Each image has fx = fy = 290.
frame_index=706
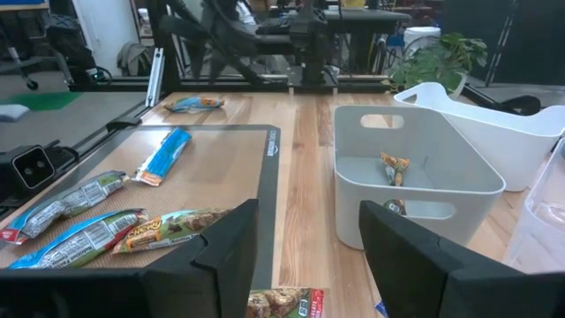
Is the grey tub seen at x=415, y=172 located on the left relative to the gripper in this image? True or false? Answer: false
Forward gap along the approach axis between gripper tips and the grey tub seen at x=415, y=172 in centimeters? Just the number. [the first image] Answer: 26.9
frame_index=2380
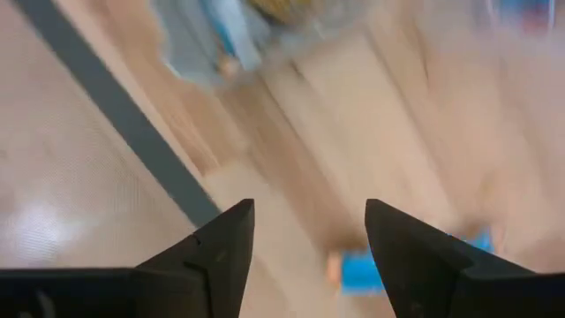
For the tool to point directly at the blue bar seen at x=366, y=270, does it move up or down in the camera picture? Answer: down
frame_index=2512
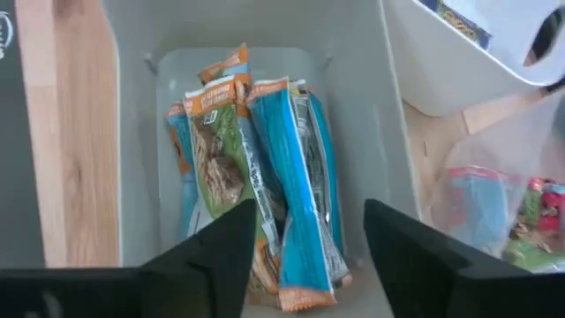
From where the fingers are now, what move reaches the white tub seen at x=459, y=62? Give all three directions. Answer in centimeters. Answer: right 9.9; up 5.1; forward 9.2
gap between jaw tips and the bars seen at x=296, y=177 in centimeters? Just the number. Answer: 5.0
